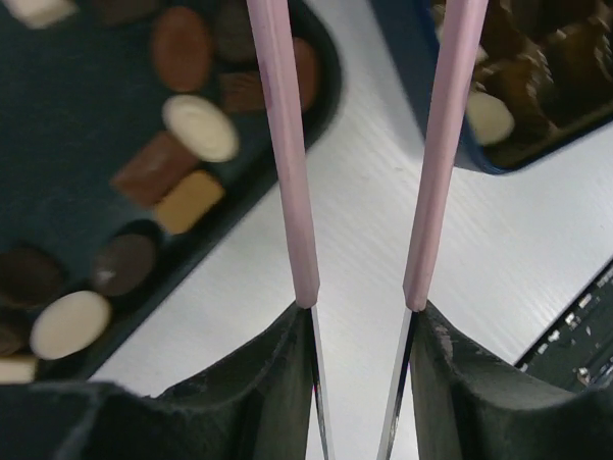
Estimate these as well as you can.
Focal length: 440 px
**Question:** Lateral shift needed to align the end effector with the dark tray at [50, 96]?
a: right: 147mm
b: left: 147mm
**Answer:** b

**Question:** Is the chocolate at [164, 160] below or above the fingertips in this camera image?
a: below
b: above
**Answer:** b

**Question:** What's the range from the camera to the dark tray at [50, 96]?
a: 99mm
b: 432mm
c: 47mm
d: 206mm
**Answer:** d

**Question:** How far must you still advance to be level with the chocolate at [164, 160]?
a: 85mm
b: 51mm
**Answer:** a

